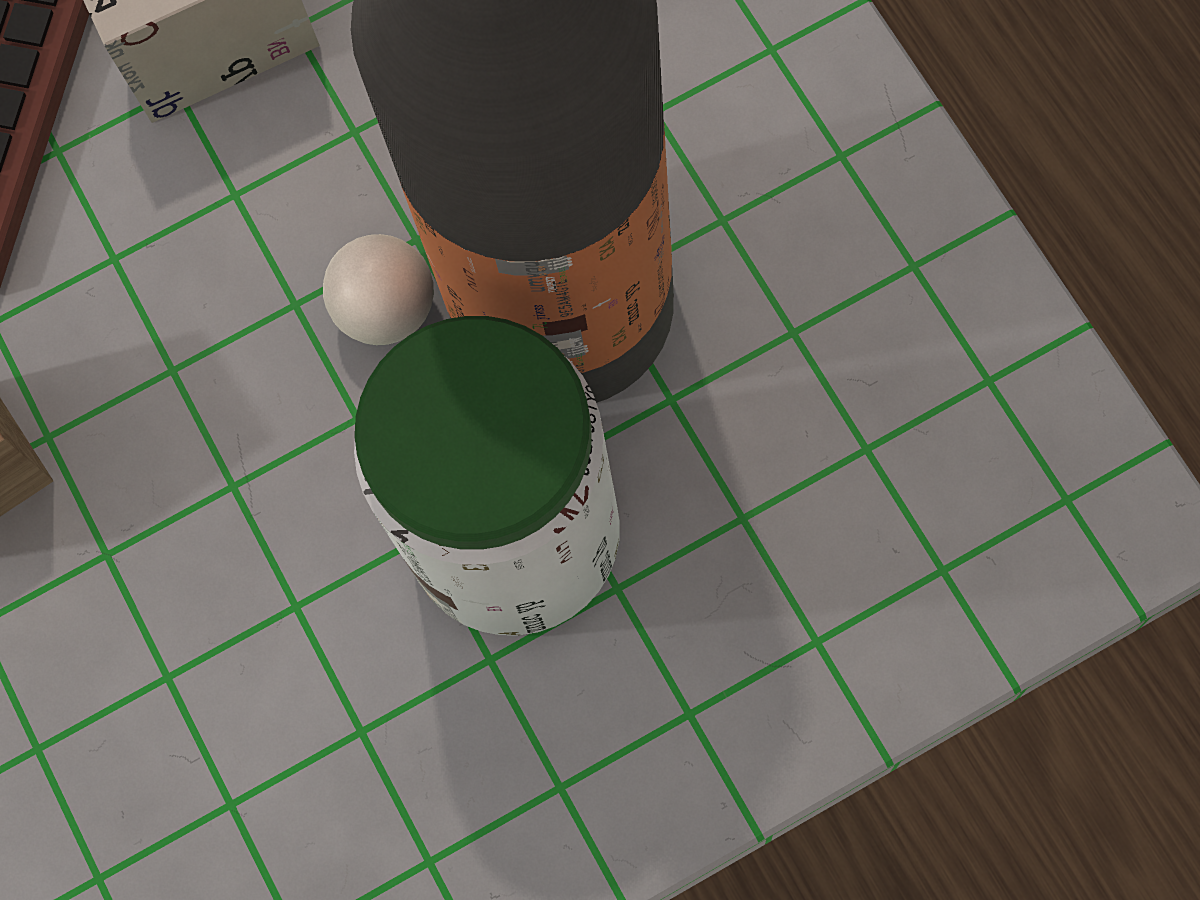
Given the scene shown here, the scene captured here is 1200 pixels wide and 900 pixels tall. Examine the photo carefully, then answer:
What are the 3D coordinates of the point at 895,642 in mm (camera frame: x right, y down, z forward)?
(110, 72, 753)

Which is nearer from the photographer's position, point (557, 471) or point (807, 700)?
point (557, 471)

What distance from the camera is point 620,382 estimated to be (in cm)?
77.6

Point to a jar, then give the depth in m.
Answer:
(489, 473), 0.630 m

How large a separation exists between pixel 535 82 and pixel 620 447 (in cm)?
25.5

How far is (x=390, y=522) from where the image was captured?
64.6 centimetres

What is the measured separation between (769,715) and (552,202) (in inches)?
9.51

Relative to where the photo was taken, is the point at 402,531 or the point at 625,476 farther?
the point at 625,476

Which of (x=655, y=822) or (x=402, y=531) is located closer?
(x=402, y=531)

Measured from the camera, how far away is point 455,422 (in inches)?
25.02

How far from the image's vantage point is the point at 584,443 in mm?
632

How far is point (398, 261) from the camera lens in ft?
2.507

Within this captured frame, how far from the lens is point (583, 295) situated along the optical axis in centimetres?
67.4

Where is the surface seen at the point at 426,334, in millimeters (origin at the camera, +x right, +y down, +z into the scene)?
(-56, -37, 644)

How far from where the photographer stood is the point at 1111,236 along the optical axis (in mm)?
1769

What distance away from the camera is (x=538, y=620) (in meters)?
0.737

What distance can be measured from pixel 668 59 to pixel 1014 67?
42.07 inches

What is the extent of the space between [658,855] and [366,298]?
9.21 inches
